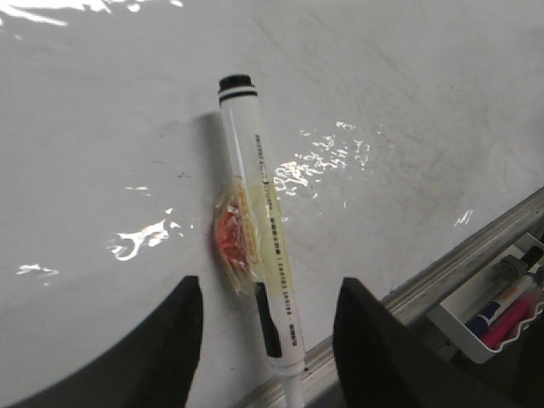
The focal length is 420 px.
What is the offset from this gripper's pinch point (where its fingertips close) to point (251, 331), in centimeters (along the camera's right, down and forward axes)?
(-0.9, 2.9, 6.4)

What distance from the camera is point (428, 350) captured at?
8.1cm

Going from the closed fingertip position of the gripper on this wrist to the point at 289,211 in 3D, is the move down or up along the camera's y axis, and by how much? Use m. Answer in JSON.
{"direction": "up", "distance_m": 0.022}

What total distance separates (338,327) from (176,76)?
119mm

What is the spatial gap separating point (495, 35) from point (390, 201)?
188 millimetres

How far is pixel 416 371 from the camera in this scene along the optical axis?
7.2cm

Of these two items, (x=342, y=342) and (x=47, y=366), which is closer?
(x=342, y=342)

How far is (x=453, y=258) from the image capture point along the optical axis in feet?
0.865

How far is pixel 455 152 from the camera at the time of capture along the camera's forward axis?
28.1 cm

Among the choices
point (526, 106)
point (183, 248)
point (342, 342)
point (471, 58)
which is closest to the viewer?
point (342, 342)

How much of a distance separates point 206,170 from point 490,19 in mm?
276

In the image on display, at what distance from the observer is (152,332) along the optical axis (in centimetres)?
8.2

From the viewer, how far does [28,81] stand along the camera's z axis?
14.5 cm

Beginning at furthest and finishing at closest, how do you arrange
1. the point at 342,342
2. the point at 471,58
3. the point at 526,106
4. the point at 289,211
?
the point at 526,106
the point at 471,58
the point at 289,211
the point at 342,342

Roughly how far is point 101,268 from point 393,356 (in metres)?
0.111

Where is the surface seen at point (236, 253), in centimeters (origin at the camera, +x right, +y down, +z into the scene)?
(-1.4, 2.7, 16.8)

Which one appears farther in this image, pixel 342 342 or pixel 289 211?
pixel 289 211

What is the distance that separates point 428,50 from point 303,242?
0.541ft

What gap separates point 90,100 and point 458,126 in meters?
0.234

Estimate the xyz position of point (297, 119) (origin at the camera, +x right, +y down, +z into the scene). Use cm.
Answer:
(1.3, -3.4, 20.9)

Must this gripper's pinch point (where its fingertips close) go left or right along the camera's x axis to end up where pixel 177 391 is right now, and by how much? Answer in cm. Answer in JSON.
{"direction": "left", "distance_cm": 1.9}

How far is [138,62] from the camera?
0.548ft

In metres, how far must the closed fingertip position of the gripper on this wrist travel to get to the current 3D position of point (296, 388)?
0.060

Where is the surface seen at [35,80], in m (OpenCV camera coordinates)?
(-0.082, -0.037, 0.146)

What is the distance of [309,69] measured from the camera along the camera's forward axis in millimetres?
217

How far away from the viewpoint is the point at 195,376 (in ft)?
0.544

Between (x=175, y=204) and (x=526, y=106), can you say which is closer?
(x=175, y=204)
